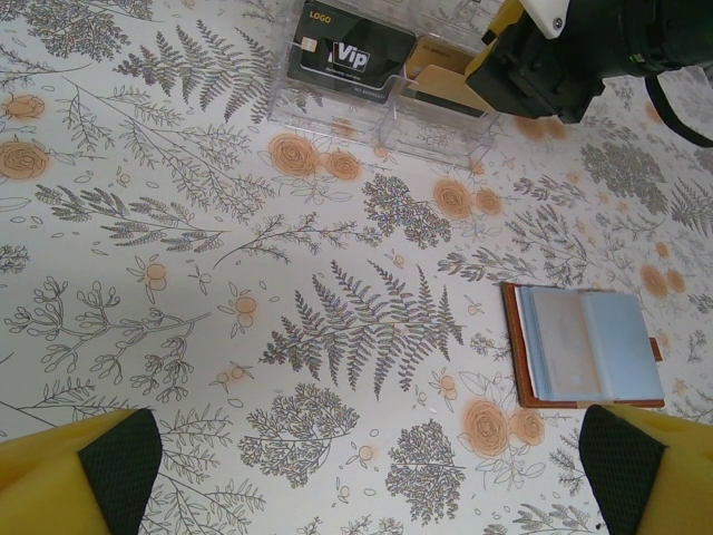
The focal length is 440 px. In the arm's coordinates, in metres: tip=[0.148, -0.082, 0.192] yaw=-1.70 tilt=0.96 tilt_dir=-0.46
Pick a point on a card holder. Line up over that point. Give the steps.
Card holder: at (585, 346)
Spot straight below the gripper: (233, 453)
Gap right in the image ≈ 0.283 m
Gap up in the image ≈ 0.084 m
Image right, in the arm's axes = (cos(yaw), sin(yaw)) = (cos(-1.70), sin(-1.70)) = (-0.129, -0.992)
Image up, in the arm's axes = (-sin(yaw), cos(yaw)) = (0.992, -0.129)
Move = gap right × image right + gap up × image up = 0.283 × (-0.129, -0.992) + 0.084 × (0.992, -0.129) = (0.047, -0.292) m
New position = tip + move = (0.148, -0.082) + (0.047, -0.292) = (0.195, -0.374) m
Length of the move = √(0.047² + (-0.292)²) = 0.296 m
Lined up to begin with (within 0.02 m)? 0.296 ≥ 0.02, so no
